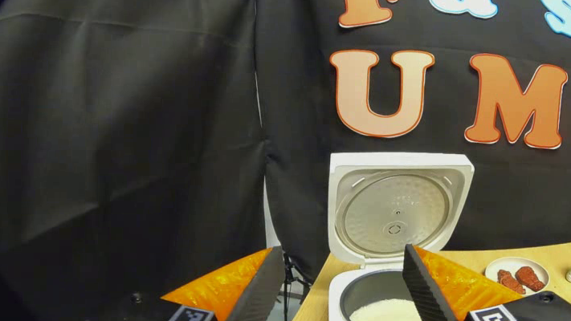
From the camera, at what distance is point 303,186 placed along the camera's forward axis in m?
0.983

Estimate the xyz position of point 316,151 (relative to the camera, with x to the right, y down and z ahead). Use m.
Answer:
(0.114, -0.038, 0.936)

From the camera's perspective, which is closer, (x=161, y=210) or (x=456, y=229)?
(x=161, y=210)

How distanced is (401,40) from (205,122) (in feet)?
2.182

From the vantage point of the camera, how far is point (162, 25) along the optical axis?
0.522m

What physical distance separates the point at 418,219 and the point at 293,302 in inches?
44.94

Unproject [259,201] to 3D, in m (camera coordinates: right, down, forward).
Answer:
(-0.105, 0.181, 1.004)

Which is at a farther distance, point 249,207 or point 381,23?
point 249,207

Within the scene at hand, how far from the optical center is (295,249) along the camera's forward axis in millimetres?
1070

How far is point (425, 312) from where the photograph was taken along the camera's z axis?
8.7cm

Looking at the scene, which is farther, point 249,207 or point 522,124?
point 249,207

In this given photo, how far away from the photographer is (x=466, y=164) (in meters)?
0.321

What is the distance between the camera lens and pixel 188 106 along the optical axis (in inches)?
26.01

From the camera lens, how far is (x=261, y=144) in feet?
3.244

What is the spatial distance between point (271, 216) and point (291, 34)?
32.71 inches

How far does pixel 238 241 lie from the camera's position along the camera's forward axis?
87.9 cm

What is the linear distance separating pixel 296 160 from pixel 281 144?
0.294ft

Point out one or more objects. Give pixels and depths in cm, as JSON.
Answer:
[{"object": "raised lid", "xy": [400, 208], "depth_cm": 38.7}]
